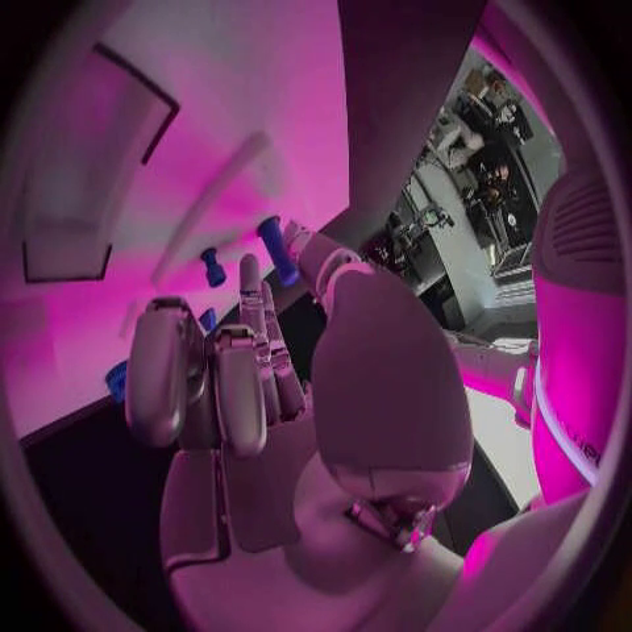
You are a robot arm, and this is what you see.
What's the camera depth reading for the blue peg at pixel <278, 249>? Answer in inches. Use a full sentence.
The camera's distance to the blue peg at pixel <278, 249> comes out to 5.0 in.

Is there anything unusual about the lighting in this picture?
Yes, a strong pink-magenta glow tints much of the scene.

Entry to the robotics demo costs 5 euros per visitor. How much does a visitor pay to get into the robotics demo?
5 euros

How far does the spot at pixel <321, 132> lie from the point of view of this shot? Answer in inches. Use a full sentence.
The camera's distance to the spot at pixel <321, 132> comes out to 3.6 in.

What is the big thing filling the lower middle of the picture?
It's a robotic hand with jointed fingers.

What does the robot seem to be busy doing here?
Handling small objects on a table

